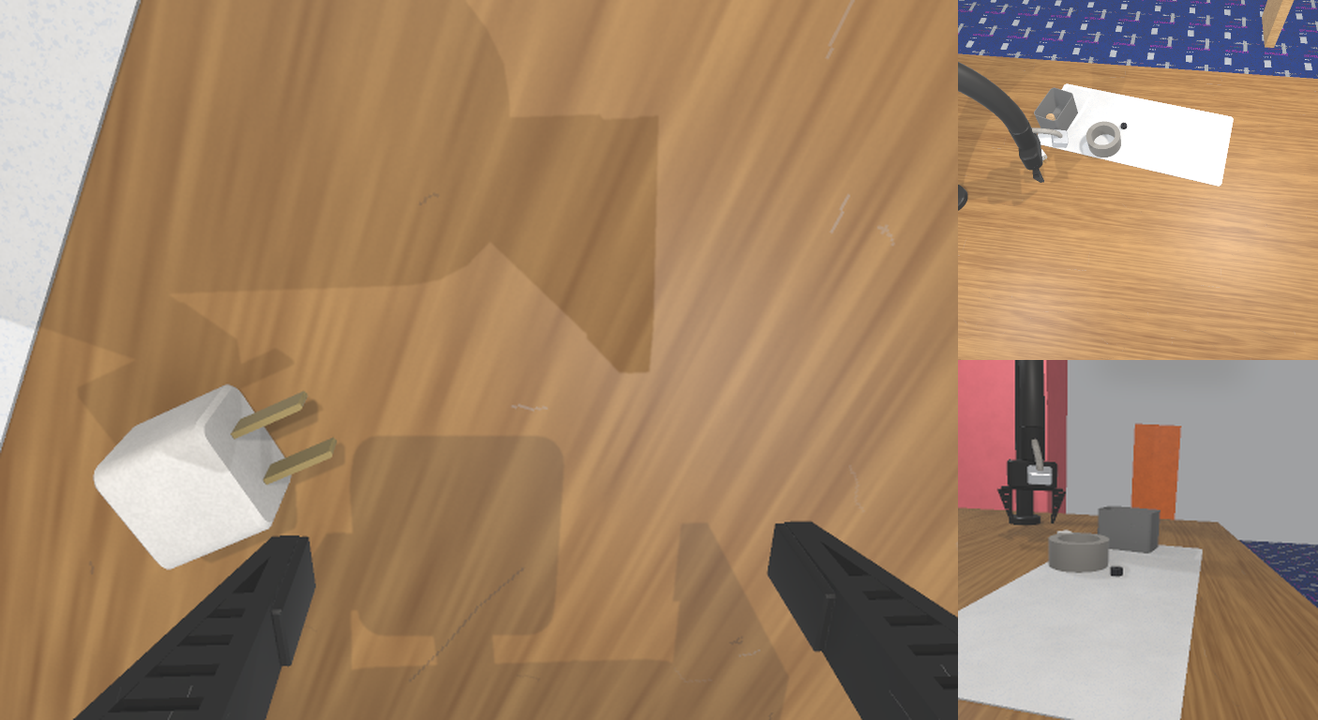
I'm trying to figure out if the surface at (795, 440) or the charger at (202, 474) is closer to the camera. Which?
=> the charger at (202, 474)
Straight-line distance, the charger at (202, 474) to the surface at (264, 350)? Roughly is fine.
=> about 3 centimetres
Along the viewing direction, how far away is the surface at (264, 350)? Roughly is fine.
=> about 15 centimetres
